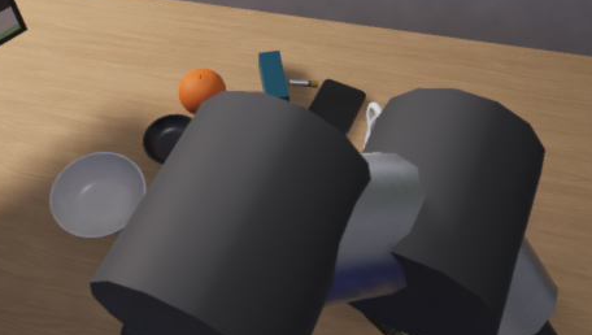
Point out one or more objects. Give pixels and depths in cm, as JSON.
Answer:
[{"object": "block", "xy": [273, 74], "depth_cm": 97.4}, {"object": "bowl", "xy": [96, 195], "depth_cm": 89.5}]

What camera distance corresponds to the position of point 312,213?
280 millimetres

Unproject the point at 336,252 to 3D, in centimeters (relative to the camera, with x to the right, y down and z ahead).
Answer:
(1.8, 3.8, 29.6)

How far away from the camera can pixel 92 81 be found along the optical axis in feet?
3.29

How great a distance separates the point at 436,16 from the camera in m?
1.22

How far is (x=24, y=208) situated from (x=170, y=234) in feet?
2.32

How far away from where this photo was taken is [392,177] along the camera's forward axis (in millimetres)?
328

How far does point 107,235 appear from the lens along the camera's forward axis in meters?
0.83

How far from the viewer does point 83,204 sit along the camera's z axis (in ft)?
2.91

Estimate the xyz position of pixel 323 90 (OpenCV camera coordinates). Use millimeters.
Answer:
(42, -119, 997)

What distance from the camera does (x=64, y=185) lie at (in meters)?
0.88

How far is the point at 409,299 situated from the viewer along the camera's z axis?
13.78 inches
